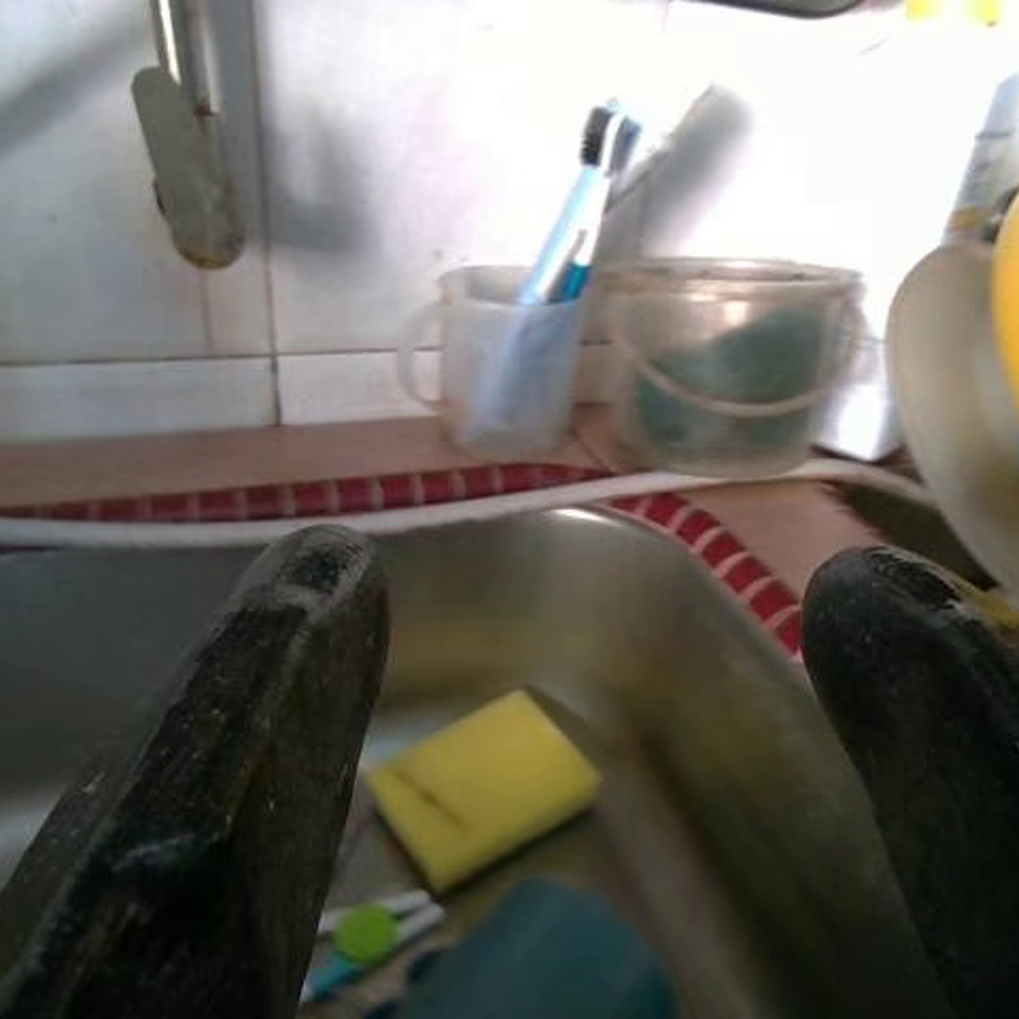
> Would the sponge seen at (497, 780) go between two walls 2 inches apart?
No.
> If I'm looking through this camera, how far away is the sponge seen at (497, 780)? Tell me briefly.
From where the picture was taken, the sponge seen at (497, 780) is about 0.398 meters away.
